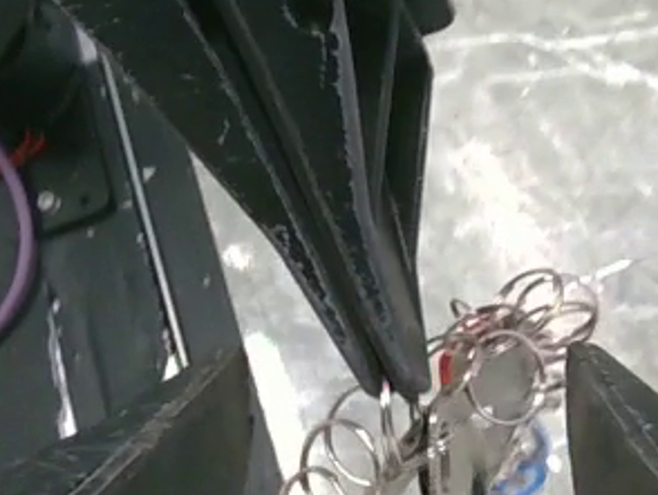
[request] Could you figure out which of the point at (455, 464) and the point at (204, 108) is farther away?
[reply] The point at (455, 464)
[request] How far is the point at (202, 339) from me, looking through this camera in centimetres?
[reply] 50.6 cm
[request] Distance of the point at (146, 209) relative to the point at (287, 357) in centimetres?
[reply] 13.4 cm
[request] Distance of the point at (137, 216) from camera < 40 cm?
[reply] No
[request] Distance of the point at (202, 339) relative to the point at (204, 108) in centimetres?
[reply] 36.3 cm
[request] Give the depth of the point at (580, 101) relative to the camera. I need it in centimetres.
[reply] 50.9 cm
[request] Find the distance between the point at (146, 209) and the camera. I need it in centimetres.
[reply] 54.8 cm
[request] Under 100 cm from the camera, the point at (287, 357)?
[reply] Yes
